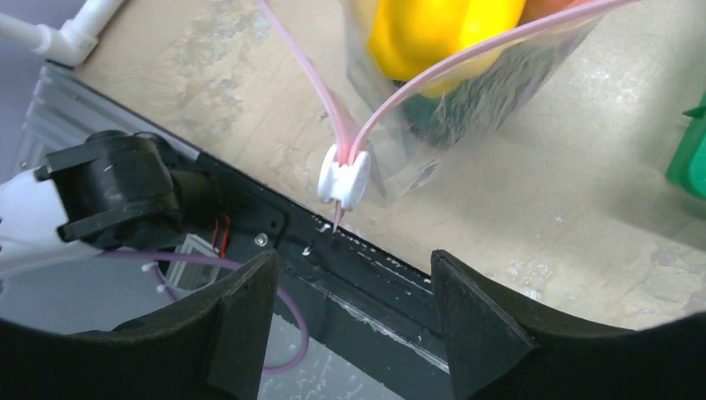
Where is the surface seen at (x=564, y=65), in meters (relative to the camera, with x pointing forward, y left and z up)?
(0.299, -0.171, 0.116)

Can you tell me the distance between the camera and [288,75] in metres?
0.372

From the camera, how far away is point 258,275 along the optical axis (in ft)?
0.400

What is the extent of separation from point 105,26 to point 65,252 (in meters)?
0.331

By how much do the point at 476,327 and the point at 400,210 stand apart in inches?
9.79

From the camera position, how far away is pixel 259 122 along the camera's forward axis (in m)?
0.383

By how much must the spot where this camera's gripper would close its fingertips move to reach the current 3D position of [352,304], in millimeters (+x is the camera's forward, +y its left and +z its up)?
(203, 5, -71)

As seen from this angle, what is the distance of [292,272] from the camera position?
36.6cm

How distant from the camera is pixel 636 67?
285 mm

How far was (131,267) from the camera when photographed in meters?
0.422

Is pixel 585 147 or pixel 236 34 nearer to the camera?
pixel 585 147

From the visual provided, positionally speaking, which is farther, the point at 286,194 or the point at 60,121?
the point at 60,121

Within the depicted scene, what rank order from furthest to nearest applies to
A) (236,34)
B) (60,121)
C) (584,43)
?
(60,121) > (236,34) > (584,43)

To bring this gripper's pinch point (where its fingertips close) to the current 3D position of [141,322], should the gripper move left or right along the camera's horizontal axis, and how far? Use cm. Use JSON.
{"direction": "left", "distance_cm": 4.8}

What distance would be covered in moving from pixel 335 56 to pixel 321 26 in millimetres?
35

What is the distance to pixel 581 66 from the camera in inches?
11.66

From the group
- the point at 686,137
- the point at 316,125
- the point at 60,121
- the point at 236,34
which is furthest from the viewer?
the point at 60,121

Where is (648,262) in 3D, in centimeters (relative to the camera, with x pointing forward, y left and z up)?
(28.5, -23.0, -4.6)

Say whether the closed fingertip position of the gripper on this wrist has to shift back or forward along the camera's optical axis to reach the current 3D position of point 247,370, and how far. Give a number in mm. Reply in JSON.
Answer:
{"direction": "back", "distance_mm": 40}

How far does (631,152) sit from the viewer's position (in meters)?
0.287

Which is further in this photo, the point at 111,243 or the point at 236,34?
the point at 236,34

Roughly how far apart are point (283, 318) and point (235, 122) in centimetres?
21.4

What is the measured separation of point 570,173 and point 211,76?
0.373m

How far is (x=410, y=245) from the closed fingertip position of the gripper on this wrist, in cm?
19.8

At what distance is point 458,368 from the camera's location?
4.38 inches

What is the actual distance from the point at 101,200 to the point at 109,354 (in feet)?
0.841

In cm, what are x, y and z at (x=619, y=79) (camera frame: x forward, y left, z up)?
(28.9, -21.0, 10.1)
